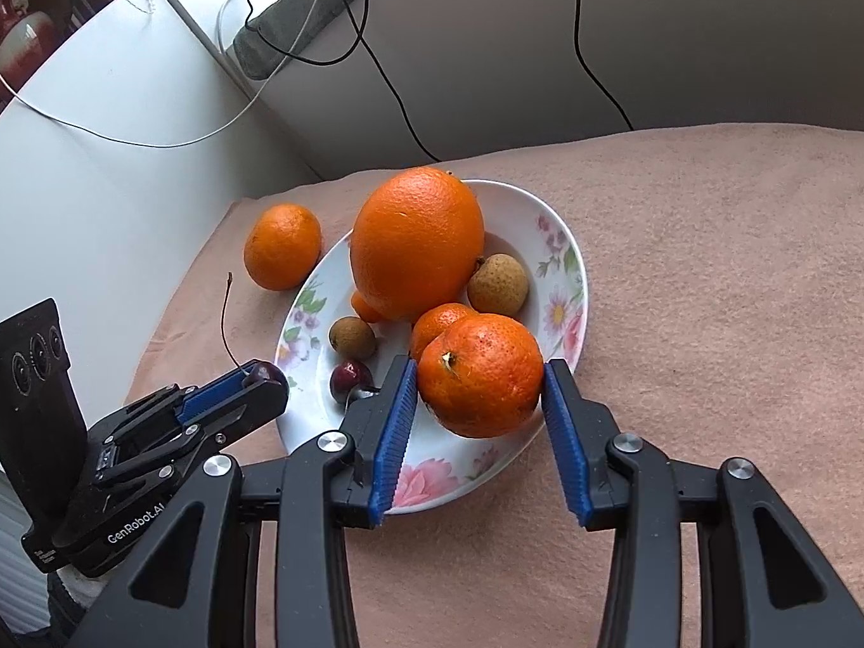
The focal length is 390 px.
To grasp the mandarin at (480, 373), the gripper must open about 4 cm.
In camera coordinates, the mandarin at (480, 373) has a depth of 10 cm.
